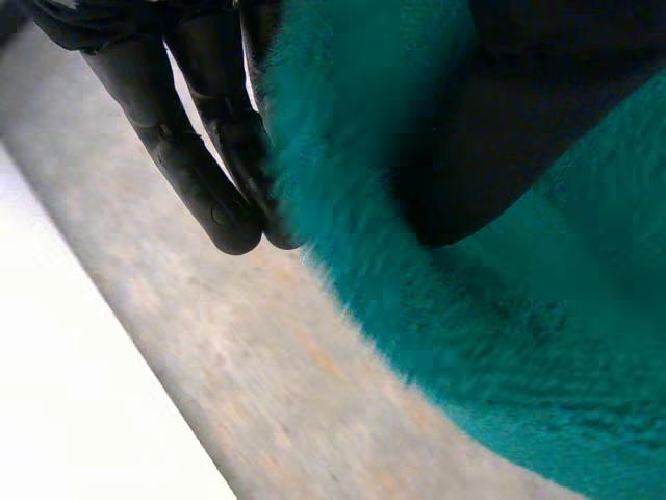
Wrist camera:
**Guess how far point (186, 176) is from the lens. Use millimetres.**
123 mm

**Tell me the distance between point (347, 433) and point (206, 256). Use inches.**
13.4 in

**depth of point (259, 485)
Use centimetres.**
56.1 cm

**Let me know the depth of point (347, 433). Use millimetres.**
545 mm

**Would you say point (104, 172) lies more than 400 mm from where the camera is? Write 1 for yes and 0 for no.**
1

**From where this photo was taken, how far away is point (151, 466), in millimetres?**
535 mm

